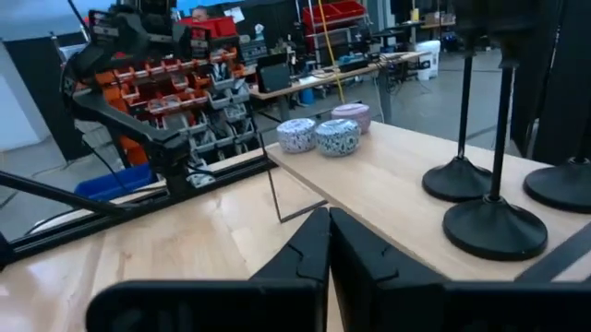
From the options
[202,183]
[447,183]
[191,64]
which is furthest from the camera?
[191,64]

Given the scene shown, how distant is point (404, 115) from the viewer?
11.771 feet

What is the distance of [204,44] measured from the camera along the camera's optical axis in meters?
0.54

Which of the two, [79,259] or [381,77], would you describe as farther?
[381,77]

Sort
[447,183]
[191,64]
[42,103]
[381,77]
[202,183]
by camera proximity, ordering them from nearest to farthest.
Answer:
[447,183] < [202,183] < [191,64] < [381,77] < [42,103]

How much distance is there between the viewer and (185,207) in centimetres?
69.2

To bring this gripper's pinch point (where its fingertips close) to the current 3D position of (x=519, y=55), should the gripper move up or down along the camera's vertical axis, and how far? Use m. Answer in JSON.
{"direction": "up", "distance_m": 0.085}

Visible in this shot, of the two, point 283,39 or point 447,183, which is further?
point 283,39

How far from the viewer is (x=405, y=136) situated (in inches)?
17.45

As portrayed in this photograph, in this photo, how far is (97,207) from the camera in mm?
647

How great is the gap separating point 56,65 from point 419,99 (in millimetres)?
4595

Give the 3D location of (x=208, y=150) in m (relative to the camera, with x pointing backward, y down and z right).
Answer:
(-2.398, -0.134, -0.716)

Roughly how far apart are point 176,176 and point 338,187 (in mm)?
491

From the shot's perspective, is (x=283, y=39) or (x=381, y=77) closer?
(x=381, y=77)

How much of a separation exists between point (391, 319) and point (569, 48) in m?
2.36

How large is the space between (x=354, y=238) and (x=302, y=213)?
0.51 metres

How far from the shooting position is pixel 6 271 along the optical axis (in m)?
0.58

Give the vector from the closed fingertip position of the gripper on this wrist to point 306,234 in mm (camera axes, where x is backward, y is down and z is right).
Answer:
(28, 0, -8)

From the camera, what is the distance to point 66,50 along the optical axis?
2.39 meters

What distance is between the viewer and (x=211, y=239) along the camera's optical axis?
0.55 meters

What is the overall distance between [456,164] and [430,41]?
6104mm

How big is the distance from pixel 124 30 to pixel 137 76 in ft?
5.88

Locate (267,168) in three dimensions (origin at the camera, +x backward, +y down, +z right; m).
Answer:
(-0.795, 0.003, -0.079)

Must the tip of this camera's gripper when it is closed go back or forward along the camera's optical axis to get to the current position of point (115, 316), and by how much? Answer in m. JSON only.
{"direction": "back", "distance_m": 0.073}

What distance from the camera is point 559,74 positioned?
5.799ft

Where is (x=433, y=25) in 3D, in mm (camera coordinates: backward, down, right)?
(-5465, -2628, 2519)

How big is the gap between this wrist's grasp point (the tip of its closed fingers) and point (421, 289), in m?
0.07
